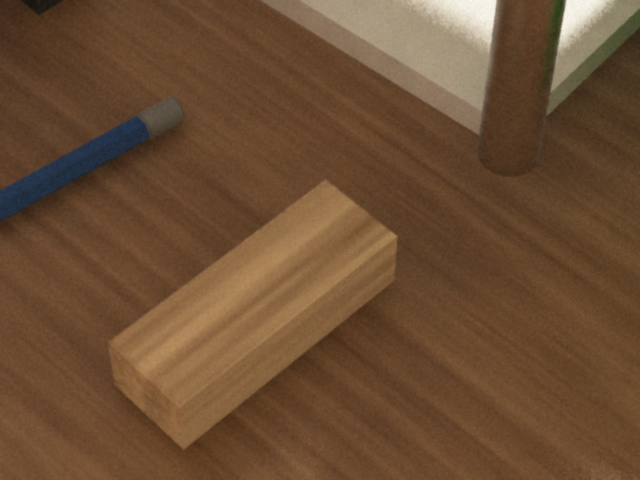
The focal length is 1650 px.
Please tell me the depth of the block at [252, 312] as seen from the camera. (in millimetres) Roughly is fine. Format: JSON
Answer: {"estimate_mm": 422}
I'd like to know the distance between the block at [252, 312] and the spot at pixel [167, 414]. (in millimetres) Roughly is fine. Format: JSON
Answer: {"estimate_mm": 34}
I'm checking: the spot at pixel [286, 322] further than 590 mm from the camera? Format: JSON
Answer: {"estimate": false}
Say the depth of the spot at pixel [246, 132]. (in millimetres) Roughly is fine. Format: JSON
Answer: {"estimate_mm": 489}
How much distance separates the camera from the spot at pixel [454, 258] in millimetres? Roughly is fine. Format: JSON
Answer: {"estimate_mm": 461}
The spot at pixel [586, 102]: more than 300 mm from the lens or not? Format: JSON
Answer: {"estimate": true}
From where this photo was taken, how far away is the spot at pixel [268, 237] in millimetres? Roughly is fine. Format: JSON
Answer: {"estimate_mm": 437}
